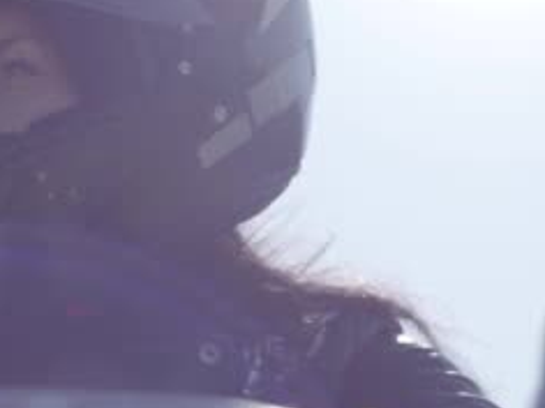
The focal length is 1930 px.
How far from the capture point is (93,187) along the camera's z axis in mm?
3033

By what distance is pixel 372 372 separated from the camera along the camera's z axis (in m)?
2.82

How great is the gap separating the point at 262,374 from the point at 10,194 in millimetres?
508

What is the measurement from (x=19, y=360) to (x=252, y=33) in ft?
3.07

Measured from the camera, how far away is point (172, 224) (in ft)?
10.4

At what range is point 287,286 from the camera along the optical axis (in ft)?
10.2

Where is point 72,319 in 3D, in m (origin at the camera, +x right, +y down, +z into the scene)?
(-0.30, 0.17, 2.85)

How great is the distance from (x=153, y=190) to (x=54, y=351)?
40 cm

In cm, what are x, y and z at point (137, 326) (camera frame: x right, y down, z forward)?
(-20, 18, 287)

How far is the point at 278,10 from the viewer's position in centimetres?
362

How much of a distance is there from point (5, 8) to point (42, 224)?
51 cm

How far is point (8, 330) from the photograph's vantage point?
2851 millimetres

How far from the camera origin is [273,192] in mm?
3472

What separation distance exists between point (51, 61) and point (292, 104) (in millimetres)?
551

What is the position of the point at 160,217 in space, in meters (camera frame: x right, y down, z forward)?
(-0.18, 0.02, 3.16)

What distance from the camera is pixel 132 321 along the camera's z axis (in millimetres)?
2867

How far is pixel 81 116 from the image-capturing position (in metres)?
3.09

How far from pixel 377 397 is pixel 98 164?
24.1 inches
